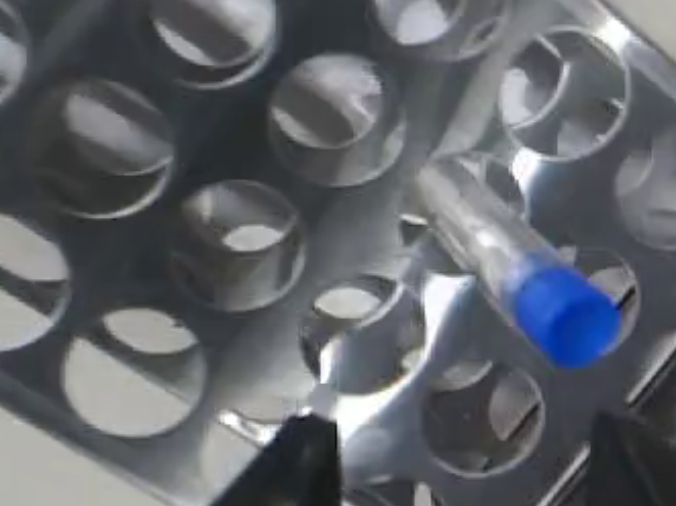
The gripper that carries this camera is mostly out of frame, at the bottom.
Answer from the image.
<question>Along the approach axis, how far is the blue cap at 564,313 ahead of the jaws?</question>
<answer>2.0 cm</answer>
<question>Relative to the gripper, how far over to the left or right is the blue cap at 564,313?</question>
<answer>1.3 cm right</answer>
